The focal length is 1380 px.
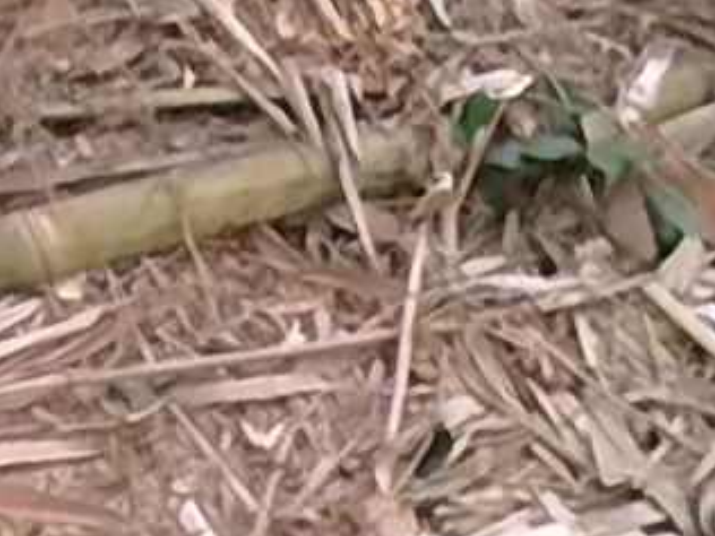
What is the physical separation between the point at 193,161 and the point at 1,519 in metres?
0.377

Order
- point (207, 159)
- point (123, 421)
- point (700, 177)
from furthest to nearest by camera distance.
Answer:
point (700, 177)
point (207, 159)
point (123, 421)

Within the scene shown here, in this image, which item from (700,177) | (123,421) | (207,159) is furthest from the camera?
(700,177)

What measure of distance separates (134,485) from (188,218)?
0.841 feet

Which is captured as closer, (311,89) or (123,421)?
(123,421)

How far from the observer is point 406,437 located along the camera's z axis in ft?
3.702

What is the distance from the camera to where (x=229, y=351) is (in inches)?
45.42

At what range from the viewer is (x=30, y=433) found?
1053mm

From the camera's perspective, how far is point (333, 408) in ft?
3.771

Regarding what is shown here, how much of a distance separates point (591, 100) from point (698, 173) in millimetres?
129

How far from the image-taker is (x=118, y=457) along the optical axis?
1.067m

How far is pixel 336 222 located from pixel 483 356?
0.589 ft

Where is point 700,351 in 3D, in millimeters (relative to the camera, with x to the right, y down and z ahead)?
(308, 75, 1285)

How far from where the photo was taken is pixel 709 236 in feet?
4.450

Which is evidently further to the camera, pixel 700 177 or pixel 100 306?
pixel 700 177

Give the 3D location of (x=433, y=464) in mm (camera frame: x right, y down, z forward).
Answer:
(59, 156, 1117)

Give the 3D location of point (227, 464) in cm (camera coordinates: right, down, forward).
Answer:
(-10.2, 15.4, 108.9)

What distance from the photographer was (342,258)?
1.269 meters

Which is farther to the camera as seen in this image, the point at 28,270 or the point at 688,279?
the point at 688,279

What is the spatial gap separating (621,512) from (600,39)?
1.674ft

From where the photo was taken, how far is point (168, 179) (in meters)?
1.195

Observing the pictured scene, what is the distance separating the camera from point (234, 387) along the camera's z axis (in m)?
1.135

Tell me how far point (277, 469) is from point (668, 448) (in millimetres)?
330
